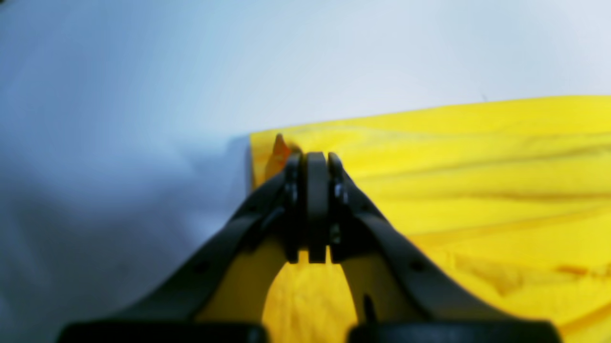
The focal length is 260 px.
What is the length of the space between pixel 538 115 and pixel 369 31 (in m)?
0.16

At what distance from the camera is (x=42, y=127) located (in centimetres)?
22.6

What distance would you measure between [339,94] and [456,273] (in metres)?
0.17

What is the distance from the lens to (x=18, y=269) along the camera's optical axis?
0.20m

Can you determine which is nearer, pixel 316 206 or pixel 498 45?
pixel 316 206

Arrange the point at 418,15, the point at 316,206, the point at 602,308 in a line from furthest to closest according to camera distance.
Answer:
the point at 418,15 > the point at 602,308 > the point at 316,206

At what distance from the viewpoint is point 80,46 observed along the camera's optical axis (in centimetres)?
24.7

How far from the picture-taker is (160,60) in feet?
0.79

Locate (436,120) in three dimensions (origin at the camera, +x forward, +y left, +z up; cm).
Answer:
(21.5, -10.4, 4.5)

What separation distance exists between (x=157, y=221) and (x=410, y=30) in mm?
276

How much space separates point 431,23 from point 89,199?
1.108ft

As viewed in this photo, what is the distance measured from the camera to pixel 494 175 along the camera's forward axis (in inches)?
7.79

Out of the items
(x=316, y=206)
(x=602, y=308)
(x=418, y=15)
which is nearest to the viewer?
(x=316, y=206)

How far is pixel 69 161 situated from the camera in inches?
8.64

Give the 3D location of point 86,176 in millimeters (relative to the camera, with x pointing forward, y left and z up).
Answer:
(217, 190, -2)

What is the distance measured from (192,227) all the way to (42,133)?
16.4 centimetres

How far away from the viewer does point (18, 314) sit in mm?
193

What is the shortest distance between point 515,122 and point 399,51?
0.11m

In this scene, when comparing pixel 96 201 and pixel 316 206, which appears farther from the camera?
pixel 96 201

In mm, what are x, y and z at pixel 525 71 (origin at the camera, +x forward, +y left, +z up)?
(221, -186, 89)

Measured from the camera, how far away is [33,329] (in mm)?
192

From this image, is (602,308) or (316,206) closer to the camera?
(316,206)

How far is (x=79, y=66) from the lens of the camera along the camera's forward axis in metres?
0.24
